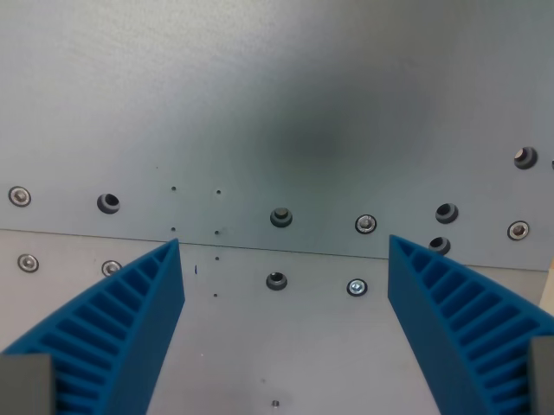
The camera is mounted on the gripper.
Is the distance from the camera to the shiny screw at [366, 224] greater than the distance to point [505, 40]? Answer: Yes
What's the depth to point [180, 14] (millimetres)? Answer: 366 millimetres
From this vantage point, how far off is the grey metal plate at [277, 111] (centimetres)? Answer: 39.6 centimetres
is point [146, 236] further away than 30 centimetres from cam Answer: Yes
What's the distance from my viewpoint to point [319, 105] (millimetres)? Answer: 394 millimetres
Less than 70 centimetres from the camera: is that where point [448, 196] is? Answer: Yes
